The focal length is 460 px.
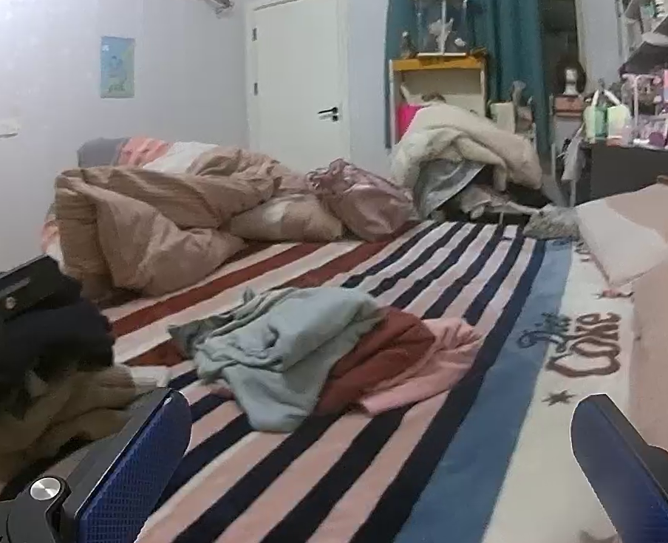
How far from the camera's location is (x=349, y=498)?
0.371 metres

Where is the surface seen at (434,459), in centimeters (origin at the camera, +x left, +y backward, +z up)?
(-9.6, -41.4, -18.6)

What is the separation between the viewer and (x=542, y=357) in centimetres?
58.1

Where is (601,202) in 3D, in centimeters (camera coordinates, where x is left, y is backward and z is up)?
(-82.1, -121.5, 21.5)

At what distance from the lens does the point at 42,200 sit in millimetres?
2158

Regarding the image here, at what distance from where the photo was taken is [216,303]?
0.858 metres

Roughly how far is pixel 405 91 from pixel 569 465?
297.0cm

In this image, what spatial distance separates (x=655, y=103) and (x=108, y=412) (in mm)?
2376

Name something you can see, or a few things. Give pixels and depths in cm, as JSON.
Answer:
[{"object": "striped blanket", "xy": [314, 503], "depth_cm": 36.6}]

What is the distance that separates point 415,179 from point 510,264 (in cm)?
102.4

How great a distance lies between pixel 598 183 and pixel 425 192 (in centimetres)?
80.9

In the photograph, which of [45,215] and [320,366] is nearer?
[320,366]

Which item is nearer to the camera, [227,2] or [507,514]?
[507,514]

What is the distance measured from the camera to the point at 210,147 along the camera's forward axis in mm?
1427

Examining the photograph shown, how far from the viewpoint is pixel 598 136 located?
1354 millimetres

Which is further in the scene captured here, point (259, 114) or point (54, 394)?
point (259, 114)

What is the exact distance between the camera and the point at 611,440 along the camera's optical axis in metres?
0.086

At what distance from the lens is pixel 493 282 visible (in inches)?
35.58
